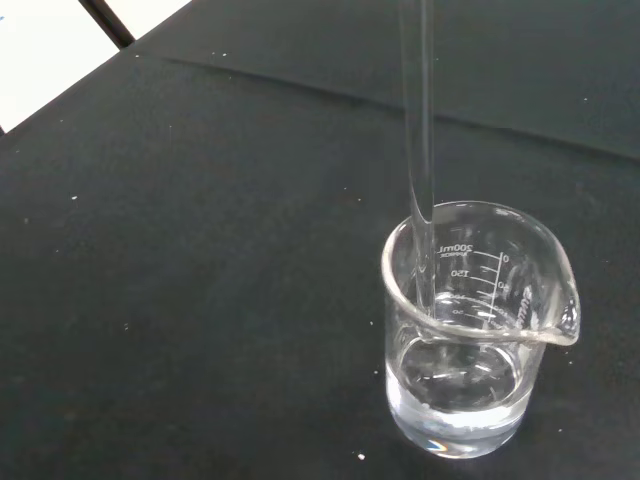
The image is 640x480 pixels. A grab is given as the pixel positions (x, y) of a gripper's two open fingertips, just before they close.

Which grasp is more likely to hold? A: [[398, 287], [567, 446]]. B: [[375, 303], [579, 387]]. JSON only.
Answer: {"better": "B", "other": "finger_hits_object"}

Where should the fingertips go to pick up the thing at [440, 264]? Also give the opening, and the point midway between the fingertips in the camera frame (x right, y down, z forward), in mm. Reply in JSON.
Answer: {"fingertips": [[363, 325], [577, 366]], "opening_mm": 90, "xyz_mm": [62, 45, 265]}

